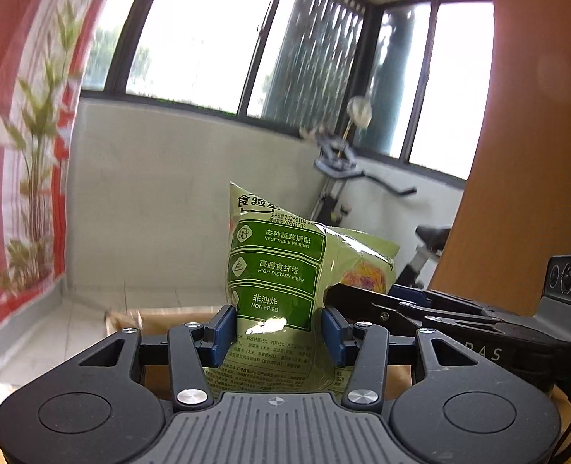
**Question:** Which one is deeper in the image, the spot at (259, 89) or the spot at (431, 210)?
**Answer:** The spot at (259, 89)

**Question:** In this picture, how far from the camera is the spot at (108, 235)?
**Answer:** 1.26 meters

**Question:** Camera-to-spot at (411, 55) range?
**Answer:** 1.40 meters

